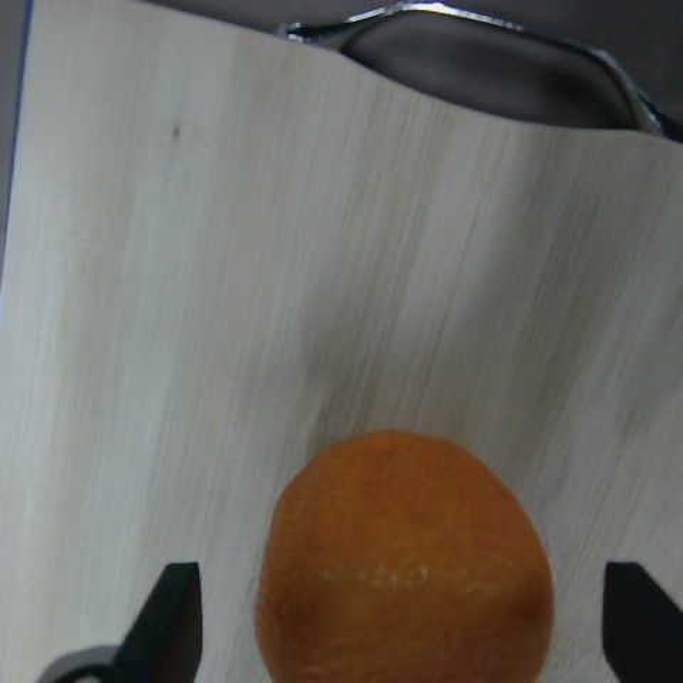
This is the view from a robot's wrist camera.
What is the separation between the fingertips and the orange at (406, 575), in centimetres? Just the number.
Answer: 2.8
